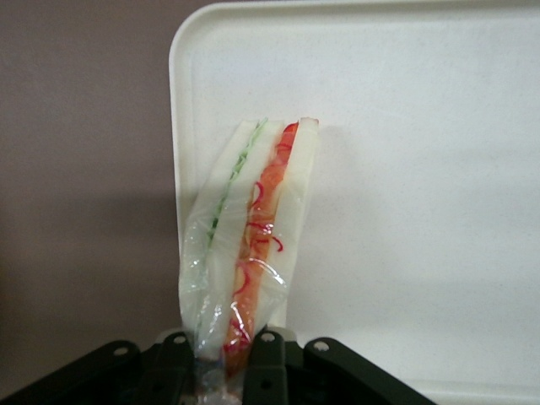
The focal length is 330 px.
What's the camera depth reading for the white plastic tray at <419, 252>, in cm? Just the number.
21.7

